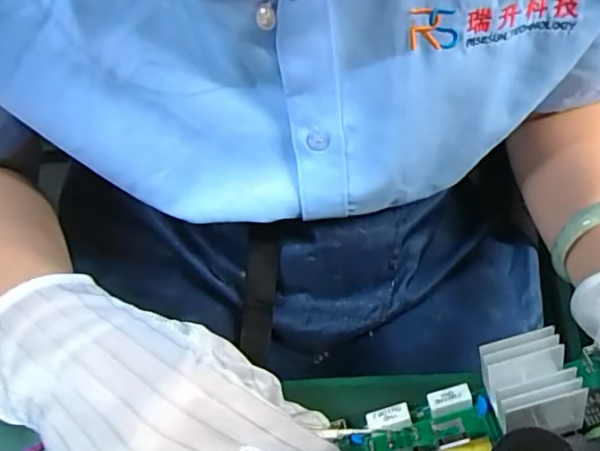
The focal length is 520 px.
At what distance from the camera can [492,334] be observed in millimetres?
412

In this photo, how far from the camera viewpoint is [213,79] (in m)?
0.29

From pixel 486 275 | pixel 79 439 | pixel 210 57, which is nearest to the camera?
pixel 79 439

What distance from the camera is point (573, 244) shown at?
30.9 centimetres

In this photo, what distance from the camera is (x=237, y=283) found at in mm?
432

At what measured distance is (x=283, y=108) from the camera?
298 mm

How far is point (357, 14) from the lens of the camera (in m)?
0.26

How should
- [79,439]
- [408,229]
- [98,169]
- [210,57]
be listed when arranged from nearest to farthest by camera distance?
[79,439]
[210,57]
[98,169]
[408,229]

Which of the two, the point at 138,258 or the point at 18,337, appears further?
the point at 138,258

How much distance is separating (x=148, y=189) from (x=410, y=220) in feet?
0.61

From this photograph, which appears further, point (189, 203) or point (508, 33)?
point (189, 203)

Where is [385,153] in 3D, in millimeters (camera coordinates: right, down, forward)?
(50, -40, 299)

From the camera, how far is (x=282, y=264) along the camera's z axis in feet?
1.33

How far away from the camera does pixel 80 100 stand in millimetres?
289

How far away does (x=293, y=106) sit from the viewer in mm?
295

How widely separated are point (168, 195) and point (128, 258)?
134 mm

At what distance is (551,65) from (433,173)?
9.3cm

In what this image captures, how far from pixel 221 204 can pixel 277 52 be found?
102mm

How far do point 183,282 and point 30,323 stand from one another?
0.21 m

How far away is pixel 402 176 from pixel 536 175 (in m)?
0.12

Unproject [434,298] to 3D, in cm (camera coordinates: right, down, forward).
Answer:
(11.2, 6.0, 41.0)

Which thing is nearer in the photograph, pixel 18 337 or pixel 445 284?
pixel 18 337

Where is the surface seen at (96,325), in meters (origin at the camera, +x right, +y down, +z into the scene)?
(-0.083, 0.044, 0.230)
